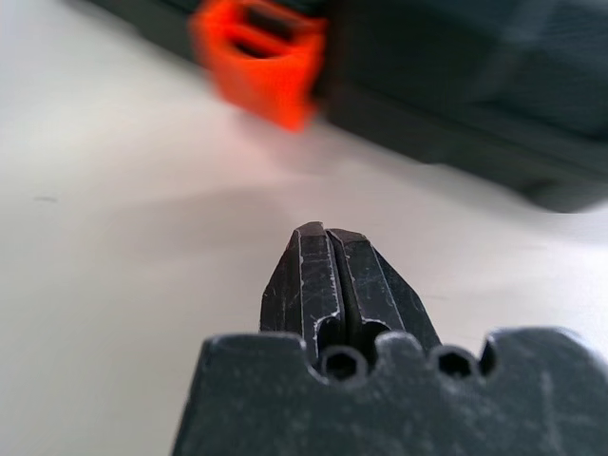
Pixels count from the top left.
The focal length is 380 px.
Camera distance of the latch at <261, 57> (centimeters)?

I'd say 10.2 centimetres.

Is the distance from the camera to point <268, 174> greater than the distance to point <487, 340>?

yes

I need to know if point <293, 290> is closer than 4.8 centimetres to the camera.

no

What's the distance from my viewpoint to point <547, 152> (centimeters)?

Point <547, 152> sits about 10.8 centimetres away.

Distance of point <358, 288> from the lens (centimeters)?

I'd estimate 6.7 centimetres.

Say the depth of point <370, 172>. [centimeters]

Looks like 13.1 centimetres.

